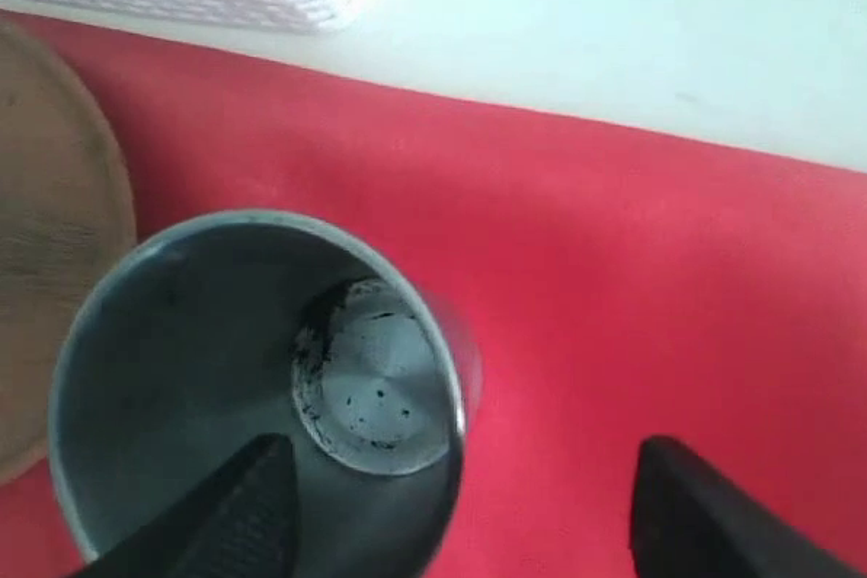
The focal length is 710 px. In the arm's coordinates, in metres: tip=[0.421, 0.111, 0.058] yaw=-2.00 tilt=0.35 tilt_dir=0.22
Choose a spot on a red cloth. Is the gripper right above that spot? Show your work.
Red cloth: pixel (729, 300)
Where the gripper would land: (471, 488)
Error right in the image ≈ 0.048 m
Error up in the image ≈ 0.029 m
Image right, in the arm's axes = (cos(yaw), sin(yaw)) = (cos(-2.00), sin(-2.00)) = (-0.416, -0.909)
Image up, in the arm's axes = (-sin(yaw), cos(yaw)) = (0.909, -0.416)
Move = error right · image right + error up · image up = 0.048 · (-0.416, -0.909) + 0.029 · (0.909, -0.416) = (0.006, -0.056) m
Goal = tip + move = (0.421, 0.111) + (0.006, -0.056) = (0.427, 0.055) m
Length of the move = √(0.006² + (-0.056)²) = 0.056 m
Lined up (within 0.02 m)? 0.056 ≥ 0.02, so no
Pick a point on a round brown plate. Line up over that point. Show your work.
Round brown plate: pixel (66, 198)
Where the gripper would land: (471, 488)
Error right in the image ≈ -0.135 m
Error up in the image ≈ 0.049 m
Image right, in the arm's axes = (cos(yaw), sin(yaw)) = (cos(-2.00), sin(-2.00)) = (-0.416, -0.909)
Image up, in the arm's axes = (-sin(yaw), cos(yaw)) = (0.909, -0.416)
Move = error right · image right + error up · image up = -0.135 · (-0.416, -0.909) + 0.049 · (0.909, -0.416) = (0.101, 0.102) m
Goal = tip + move = (0.421, 0.111) + (0.101, 0.102) = (0.522, 0.213) m
Length of the move = √(0.101² + 0.102²) = 0.144 m
Lined up already (within 0.02 m)? 0.144 ≥ 0.02, so no
